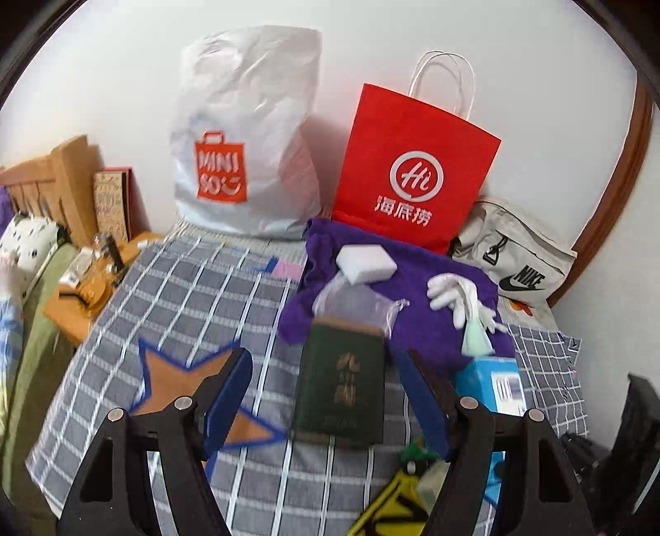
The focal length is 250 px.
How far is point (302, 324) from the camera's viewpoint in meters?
0.274

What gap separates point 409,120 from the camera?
284 mm

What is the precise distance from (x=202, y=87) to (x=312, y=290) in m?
0.295

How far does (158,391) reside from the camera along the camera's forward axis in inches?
8.24

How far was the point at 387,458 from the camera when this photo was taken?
21.8cm

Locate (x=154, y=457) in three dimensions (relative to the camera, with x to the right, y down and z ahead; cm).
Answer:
(-16.7, 16.7, 16.2)

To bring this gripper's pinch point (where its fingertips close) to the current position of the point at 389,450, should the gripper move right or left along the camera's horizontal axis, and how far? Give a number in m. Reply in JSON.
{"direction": "right", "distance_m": 0.068}

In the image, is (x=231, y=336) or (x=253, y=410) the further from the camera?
(x=231, y=336)

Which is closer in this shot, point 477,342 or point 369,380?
point 369,380

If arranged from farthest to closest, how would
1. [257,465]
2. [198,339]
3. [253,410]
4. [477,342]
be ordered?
[477,342] → [198,339] → [253,410] → [257,465]

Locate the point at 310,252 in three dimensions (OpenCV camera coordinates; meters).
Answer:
(-0.021, -0.048, 0.352)

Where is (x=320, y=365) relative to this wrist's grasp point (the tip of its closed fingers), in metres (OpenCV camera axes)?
(-0.005, 0.035, 0.086)

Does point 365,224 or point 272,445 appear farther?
point 365,224

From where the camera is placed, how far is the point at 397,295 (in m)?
0.377

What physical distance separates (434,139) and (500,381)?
33.7cm

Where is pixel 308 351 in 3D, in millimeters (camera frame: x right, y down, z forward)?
(-16, 60, 228)

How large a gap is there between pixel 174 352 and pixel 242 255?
177mm

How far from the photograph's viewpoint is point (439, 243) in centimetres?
42.2

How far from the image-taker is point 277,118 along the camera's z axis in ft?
0.804

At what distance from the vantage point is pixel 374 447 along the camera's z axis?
225 millimetres

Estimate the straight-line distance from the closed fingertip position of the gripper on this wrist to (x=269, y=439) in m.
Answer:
0.151

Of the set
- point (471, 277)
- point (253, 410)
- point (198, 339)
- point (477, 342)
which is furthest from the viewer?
point (471, 277)

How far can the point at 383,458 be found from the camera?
21.7cm

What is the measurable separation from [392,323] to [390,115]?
0.291 m

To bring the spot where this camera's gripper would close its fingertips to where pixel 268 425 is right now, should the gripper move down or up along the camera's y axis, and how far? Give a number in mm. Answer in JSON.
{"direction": "down", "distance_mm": 104}

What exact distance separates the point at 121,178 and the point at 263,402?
2.159 ft

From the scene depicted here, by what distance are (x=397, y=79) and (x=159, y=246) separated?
0.488 metres
